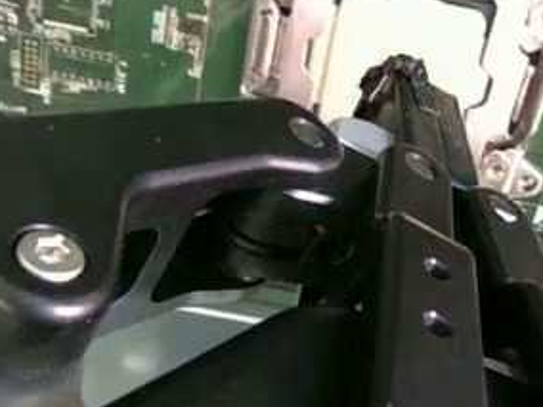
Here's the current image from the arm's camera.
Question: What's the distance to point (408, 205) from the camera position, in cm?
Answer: I'd estimate 10.9cm.

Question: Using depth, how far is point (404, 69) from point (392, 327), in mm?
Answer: They're about 97mm apart.

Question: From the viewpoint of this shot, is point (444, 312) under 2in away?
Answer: nope

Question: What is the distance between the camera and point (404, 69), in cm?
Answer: Somewhere near 16.6cm.

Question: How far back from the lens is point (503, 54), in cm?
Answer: The camera is 19.8cm from point (503, 54).

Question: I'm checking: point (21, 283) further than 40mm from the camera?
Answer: yep

